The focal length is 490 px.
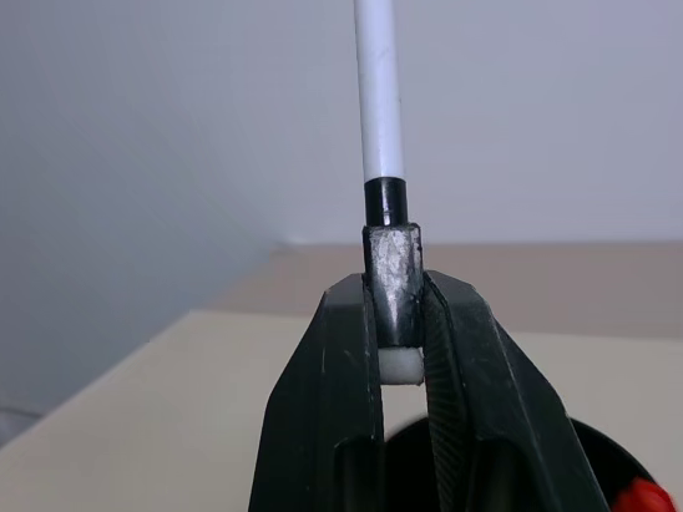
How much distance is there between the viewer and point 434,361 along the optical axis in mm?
78

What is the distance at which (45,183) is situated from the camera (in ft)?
2.741

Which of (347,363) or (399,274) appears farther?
(399,274)

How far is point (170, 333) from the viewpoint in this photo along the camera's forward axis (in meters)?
0.527

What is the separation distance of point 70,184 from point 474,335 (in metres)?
0.896

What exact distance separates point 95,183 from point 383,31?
2.679ft

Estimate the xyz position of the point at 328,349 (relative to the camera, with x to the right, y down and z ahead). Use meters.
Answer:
(-0.002, 0.014, 0.071)

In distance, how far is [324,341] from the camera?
73 millimetres

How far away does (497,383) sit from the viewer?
6.4 cm

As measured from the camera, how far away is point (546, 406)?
63 mm

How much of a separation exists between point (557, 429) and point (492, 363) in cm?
1.1

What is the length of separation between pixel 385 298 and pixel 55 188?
89.9cm

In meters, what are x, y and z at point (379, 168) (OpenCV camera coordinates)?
(0.008, -0.018, 0.102)

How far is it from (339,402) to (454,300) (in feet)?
0.092

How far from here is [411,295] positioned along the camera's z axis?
95 mm

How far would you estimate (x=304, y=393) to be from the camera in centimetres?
6.6

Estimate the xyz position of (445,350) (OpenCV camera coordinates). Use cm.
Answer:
(1.5, 1.4, 7.2)

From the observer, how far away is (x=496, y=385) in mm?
64

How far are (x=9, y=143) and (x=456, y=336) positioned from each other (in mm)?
980
